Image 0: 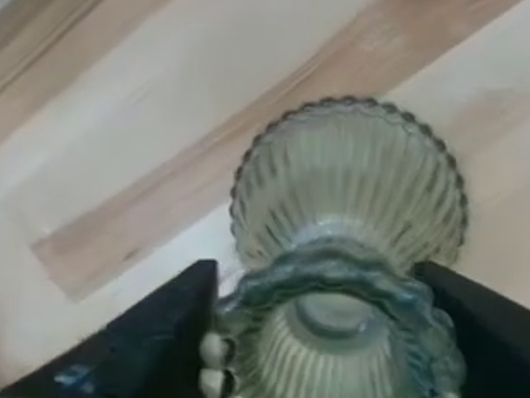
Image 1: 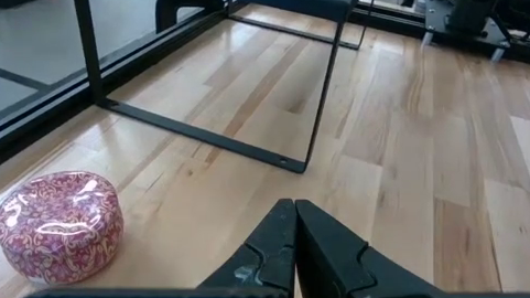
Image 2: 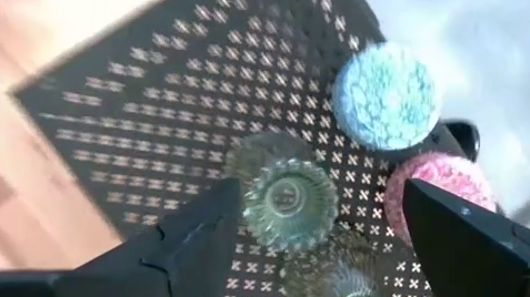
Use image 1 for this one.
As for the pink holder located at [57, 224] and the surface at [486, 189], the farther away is the surface at [486, 189].
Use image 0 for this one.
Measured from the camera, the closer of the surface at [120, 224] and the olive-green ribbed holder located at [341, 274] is the olive-green ribbed holder located at [341, 274].
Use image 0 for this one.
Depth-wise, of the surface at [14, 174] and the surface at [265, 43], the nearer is the surface at [265, 43].
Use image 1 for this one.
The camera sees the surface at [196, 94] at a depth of 385 mm.
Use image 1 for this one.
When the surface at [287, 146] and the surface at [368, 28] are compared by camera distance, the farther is the surface at [368, 28].
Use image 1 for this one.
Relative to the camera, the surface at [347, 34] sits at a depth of 584 mm.
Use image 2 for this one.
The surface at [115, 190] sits 231 mm from the camera.
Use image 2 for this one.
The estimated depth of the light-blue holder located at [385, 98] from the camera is 203 mm.
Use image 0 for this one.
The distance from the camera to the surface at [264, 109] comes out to 148 mm.
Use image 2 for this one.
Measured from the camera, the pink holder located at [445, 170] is 201 mm away.
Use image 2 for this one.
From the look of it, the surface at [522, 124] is 1216 mm from the camera.
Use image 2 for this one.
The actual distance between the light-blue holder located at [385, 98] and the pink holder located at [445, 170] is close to 55 mm.
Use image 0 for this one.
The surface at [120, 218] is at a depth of 162 mm.
